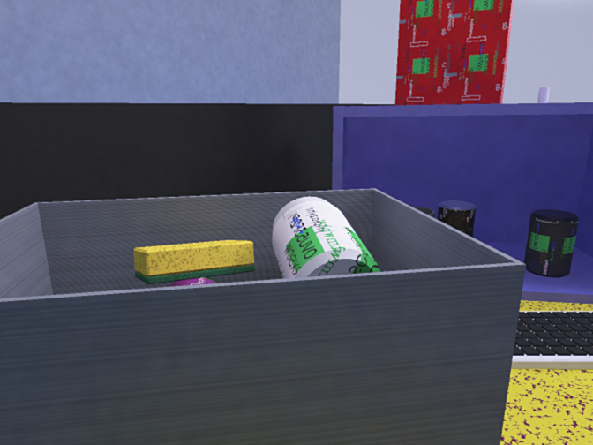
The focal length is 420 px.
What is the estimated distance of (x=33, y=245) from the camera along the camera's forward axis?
1.391ft

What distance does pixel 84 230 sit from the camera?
0.455 meters

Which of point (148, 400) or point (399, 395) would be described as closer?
point (148, 400)

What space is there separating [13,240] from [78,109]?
0.929ft

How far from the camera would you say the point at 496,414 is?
28.3cm

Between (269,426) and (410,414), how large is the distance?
0.091 meters

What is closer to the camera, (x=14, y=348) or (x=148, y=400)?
(x=14, y=348)

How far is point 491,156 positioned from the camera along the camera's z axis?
0.914m

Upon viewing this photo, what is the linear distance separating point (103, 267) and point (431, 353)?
36.7 centimetres

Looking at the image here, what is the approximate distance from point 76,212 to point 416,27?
24.18 inches

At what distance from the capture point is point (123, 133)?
0.657 metres

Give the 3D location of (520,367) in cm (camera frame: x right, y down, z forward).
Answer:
(27.4, 17.8, 52.1)

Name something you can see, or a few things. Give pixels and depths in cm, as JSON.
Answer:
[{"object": "can", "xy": [551, 242], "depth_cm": 74.5}, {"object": "sponge", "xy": [192, 260], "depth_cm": 37.4}]

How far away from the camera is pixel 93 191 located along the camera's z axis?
0.634 meters

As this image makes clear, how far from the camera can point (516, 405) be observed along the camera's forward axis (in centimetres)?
46.0

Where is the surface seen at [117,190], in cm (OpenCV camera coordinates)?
(-28.6, -5.2, 66.5)

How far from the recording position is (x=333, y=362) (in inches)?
9.90
